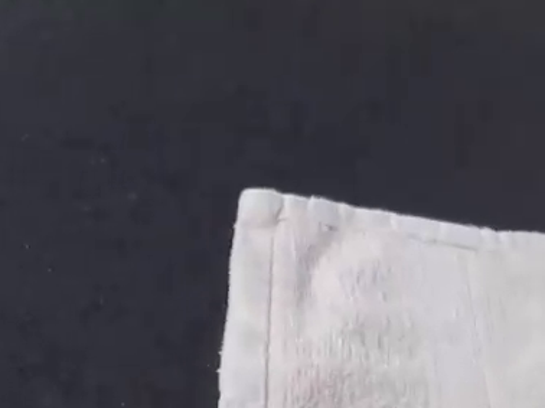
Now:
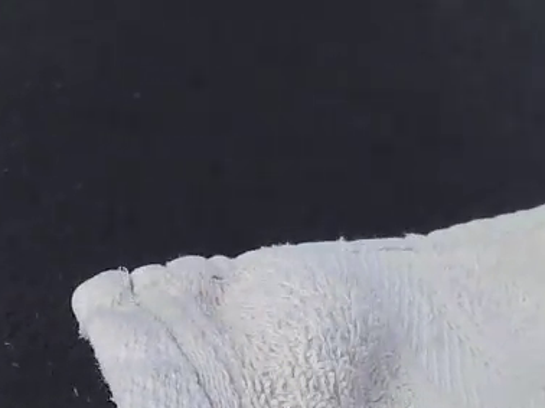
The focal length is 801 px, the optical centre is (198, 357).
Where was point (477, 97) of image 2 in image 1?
out of view
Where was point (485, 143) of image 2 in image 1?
out of view
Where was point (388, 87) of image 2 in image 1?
out of view
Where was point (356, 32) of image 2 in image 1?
out of view
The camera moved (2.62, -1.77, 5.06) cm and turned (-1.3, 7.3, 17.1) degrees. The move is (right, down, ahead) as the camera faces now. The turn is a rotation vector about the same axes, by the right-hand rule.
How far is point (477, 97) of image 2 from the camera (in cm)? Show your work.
Match in image 1: out of view, so can't triangulate
Estimated depth ≈ 24.9 cm
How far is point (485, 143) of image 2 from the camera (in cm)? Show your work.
Match in image 1: out of view, so can't triangulate
Estimated depth ≈ 23.9 cm
